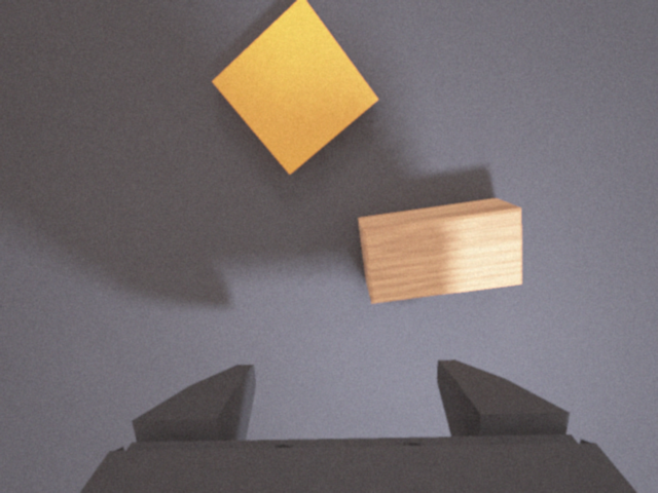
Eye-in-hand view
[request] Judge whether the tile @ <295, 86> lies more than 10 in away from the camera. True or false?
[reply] false
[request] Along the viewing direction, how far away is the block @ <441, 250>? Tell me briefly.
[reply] In camera coordinates, the block @ <441, 250> has a depth of 6.0 in.
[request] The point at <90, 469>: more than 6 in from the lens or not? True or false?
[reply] true
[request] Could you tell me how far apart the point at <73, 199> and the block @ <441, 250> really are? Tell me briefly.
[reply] The distance separating the point at <73, 199> and the block @ <441, 250> is roughly 6.4 in.
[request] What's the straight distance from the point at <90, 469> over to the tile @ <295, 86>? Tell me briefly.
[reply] The distance of the point at <90, 469> from the tile @ <295, 86> is about 9.1 in.
